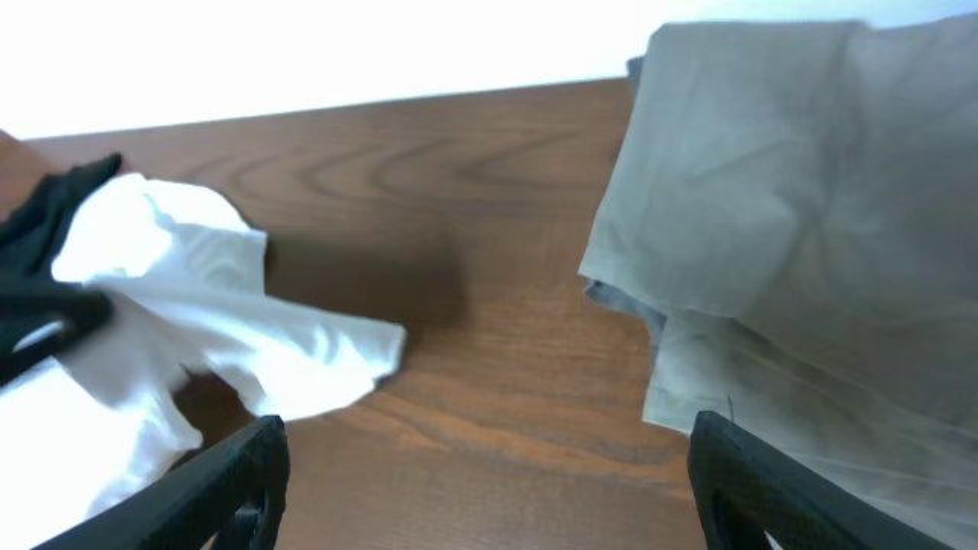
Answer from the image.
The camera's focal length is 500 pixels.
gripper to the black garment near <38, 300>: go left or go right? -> left
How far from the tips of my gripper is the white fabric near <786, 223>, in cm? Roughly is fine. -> 23 cm
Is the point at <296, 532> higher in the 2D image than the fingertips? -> no
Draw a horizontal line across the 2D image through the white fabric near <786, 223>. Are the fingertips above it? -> no
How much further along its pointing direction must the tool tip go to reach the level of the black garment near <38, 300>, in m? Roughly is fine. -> 0.09 m
